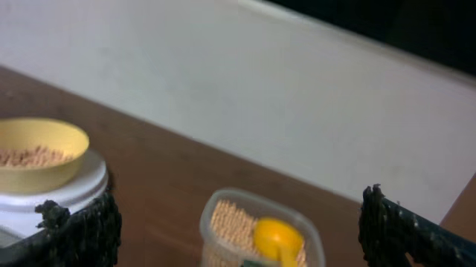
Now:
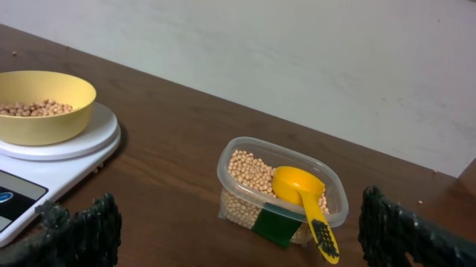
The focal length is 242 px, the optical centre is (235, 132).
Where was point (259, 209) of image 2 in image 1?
[238, 265]
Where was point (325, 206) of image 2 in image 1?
[303, 262]
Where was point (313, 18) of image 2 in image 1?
[295, 77]
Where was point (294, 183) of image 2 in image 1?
[273, 238]
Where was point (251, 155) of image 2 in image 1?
[234, 208]
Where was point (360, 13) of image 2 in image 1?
[336, 76]
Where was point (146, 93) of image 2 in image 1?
[136, 138]
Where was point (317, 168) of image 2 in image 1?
[297, 221]
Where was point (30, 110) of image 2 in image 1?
[21, 158]
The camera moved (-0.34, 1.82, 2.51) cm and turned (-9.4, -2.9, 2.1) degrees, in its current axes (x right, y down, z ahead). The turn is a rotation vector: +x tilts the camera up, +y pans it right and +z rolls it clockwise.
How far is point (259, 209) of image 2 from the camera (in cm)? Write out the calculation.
In image 1: (238, 265)
Lens distortion: small
With the camera's turn undone = (238, 265) rotated by (9.4, 2.9, -2.1) degrees = (253, 217)
Parallax in y = 217 − 209 = 8 px, too small to triangulate
Depth by eye ≈ 26.7 cm
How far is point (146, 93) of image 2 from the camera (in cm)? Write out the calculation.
In image 1: (136, 138)
Lens distortion: small
With the camera's turn undone = (136, 138) rotated by (9.4, 2.9, -2.1) degrees = (149, 102)
Parallax in y = 102 − 93 = 9 px, too small to triangulate
Depth by eye ≈ 54.0 cm
